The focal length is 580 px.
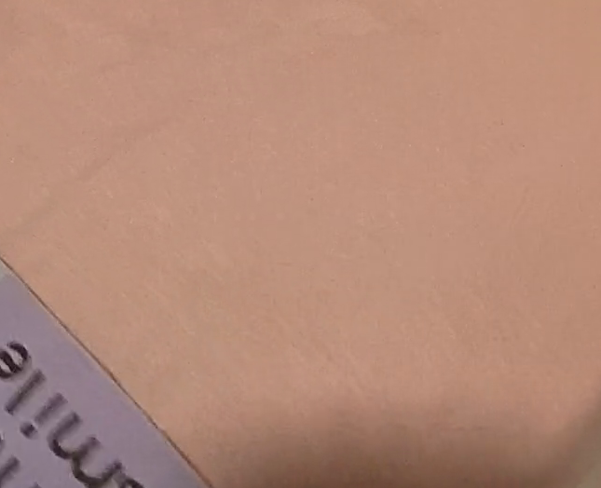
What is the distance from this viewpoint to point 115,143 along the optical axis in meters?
0.187

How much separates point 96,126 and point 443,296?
0.132m

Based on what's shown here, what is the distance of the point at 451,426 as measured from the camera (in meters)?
0.121

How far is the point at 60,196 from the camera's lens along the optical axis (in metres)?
0.173

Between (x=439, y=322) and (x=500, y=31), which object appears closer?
(x=439, y=322)

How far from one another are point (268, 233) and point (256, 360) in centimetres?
4.0

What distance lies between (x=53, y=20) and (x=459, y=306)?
9.39 inches

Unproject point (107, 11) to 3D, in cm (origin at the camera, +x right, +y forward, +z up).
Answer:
(-8.7, 25.5, 11.9)

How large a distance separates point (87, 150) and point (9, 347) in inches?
3.12

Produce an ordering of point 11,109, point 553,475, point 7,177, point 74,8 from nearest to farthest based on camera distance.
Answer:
1. point 553,475
2. point 7,177
3. point 11,109
4. point 74,8

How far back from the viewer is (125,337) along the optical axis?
0.136 metres

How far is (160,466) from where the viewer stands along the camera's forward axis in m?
0.114

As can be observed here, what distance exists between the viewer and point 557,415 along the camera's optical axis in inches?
4.80

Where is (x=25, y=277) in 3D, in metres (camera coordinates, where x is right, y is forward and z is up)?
(-0.078, 0.151, -0.007)

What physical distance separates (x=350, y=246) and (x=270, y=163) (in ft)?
0.131

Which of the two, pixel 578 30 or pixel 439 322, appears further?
pixel 578 30

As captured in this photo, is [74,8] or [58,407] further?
[74,8]

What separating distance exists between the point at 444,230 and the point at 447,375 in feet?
0.146

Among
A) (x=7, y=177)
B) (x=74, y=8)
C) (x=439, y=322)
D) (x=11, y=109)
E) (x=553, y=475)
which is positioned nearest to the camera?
(x=553, y=475)

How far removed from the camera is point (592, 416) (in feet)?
0.402

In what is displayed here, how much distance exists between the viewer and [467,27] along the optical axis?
227 millimetres

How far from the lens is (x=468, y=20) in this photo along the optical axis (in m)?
0.231

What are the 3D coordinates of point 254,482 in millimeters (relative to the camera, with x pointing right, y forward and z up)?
(-9, 113, -50)
